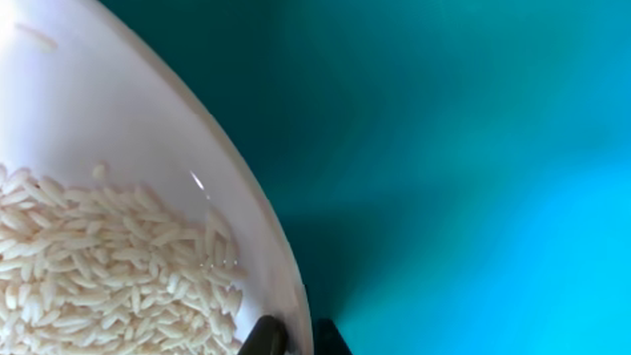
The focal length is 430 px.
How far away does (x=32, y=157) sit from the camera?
7.2 cm

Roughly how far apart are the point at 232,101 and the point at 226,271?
0.03m

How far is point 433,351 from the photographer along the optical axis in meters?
0.11

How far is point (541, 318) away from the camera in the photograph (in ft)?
0.34

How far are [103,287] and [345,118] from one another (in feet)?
0.18

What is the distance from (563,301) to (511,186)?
0.116 ft

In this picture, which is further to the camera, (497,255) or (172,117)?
(497,255)

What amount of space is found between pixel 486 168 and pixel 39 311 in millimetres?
91

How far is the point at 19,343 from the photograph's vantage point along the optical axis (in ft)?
0.26

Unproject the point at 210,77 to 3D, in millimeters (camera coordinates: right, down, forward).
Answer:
(-19, -18, 77)

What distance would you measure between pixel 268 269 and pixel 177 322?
2.2cm

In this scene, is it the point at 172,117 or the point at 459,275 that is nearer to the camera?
the point at 172,117

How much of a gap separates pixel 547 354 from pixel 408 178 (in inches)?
2.50

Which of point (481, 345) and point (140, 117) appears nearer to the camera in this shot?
point (140, 117)

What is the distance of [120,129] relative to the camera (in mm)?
73

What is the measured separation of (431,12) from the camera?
0.244ft

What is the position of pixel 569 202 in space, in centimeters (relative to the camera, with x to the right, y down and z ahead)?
(5.3, 0.5, 9.2)

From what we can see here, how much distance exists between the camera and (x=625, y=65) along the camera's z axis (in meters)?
0.08

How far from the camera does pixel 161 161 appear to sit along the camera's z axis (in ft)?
0.25

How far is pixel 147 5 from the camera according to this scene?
7.3cm

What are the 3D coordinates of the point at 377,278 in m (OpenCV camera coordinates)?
(0.014, 0.023, 0.098)
